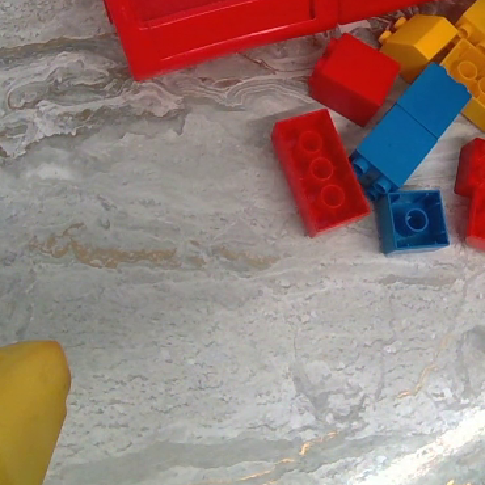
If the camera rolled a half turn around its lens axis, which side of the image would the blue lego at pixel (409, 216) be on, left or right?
left
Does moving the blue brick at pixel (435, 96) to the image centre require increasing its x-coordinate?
no
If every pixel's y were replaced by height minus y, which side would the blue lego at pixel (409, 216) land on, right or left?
right
